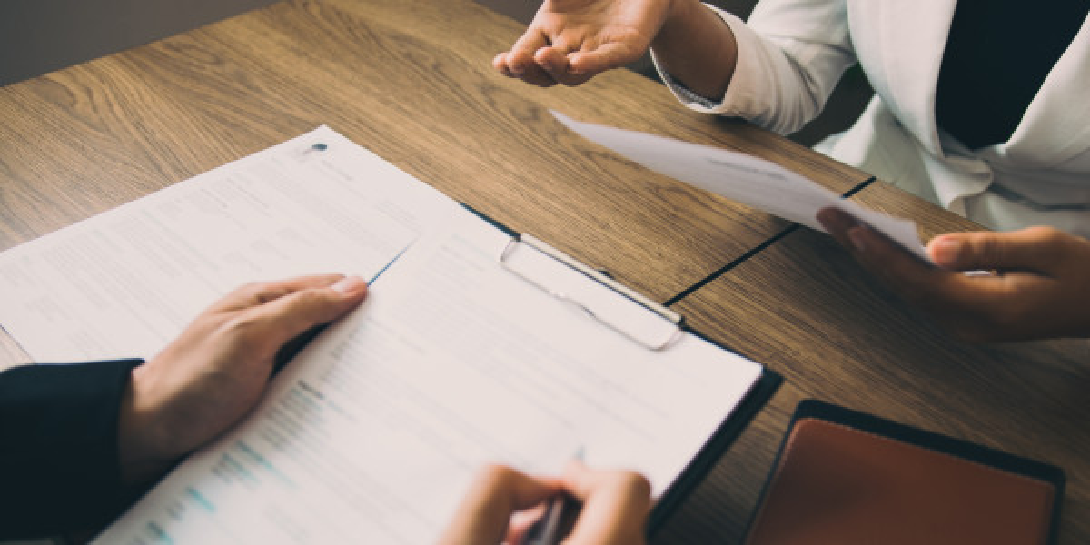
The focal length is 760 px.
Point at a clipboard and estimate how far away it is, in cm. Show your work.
Location: (644, 335)
Edges: (465, 204), (727, 447)
Span in pixels = √((727 - 465)² + (447 - 204)²) = 357 px
Physical span ≈ 22.5 cm
Depth = focal length · physical span / span in pixels = 760 · 22.5 / 357 = 47.9 cm
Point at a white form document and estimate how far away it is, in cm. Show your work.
Location: (742, 180)
Edges: (556, 115), (920, 242)
Span in pixels = √((920 - 556)² + (242 - 115)²) = 386 px
Physical span ≈ 25.8 cm
Depth = focal length · physical span / span in pixels = 760 · 25.8 / 386 = 50.8 cm
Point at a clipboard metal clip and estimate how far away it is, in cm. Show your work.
Location: (591, 293)
Edges: (505, 246), (680, 336)
Span in pixels = √((680 - 505)² + (336 - 246)²) = 197 px
Physical span ≈ 12.9 cm
Depth = focal length · physical span / span in pixels = 760 · 12.9 / 197 = 49.8 cm
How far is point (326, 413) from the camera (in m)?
0.455
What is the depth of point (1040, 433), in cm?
50.8
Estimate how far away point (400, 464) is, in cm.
42.9
